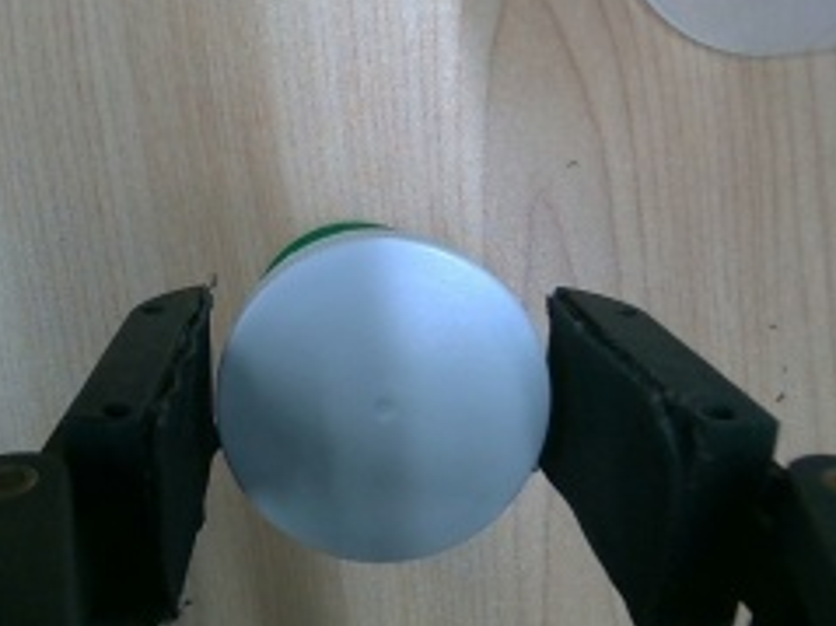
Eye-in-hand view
**how wide would u say the white bulb near x=383, y=393 is
Use mm. No need to be exact. Digits only.**
37

